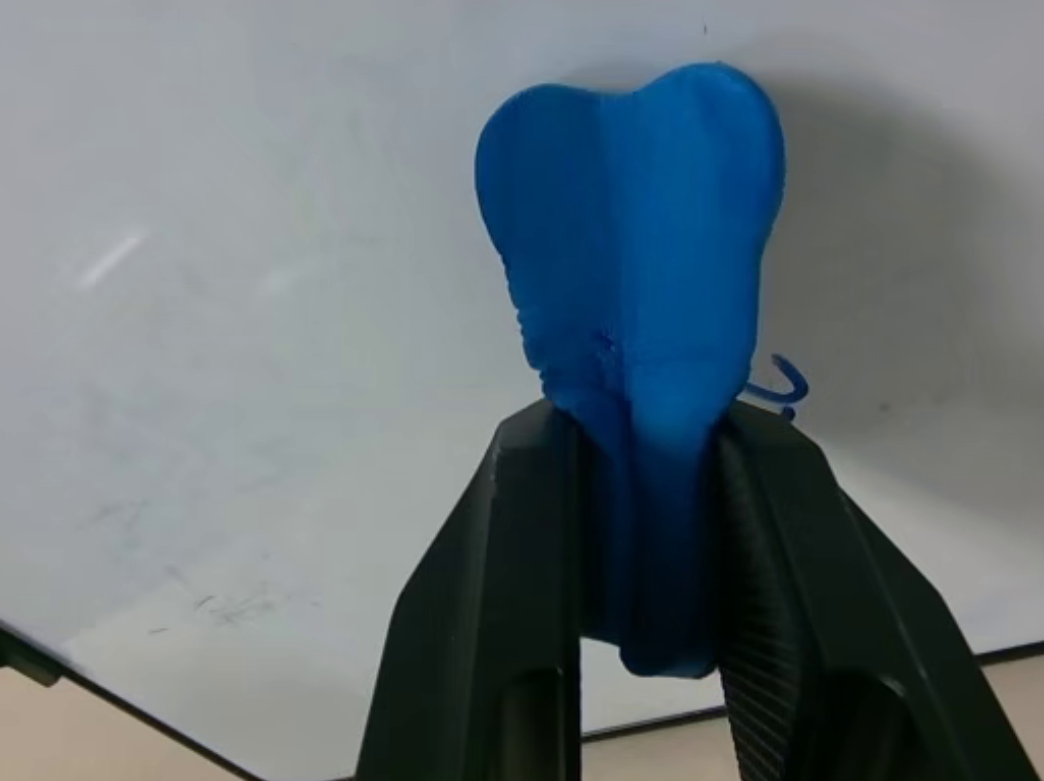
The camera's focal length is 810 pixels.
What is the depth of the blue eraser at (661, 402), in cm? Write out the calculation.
Real size ≈ 6.1 cm
Edge pixels: (620, 93), (699, 676)
Size in pixels = √((699 − 620)² + (676 − 93)²) = 588 px
Distance = focal length × real size / size in pixels = 810 × 6.1 / 588 = 8.4 cm
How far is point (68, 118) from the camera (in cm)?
10.0
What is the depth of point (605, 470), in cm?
8.4
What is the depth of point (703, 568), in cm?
8.2
